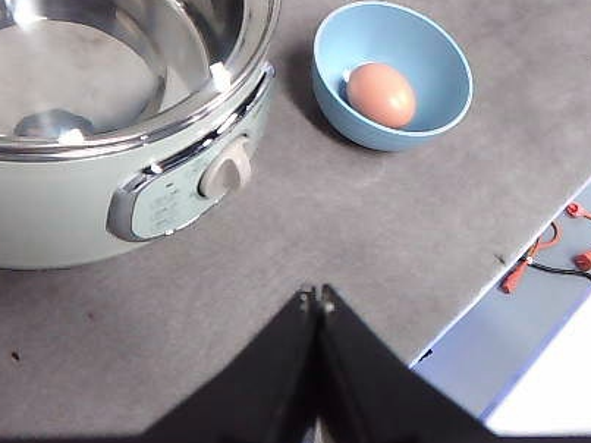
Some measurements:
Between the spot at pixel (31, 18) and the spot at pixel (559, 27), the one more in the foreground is the spot at pixel (31, 18).
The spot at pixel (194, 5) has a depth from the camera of 41.7 cm.
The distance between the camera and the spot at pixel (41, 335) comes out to 37.9 cm.
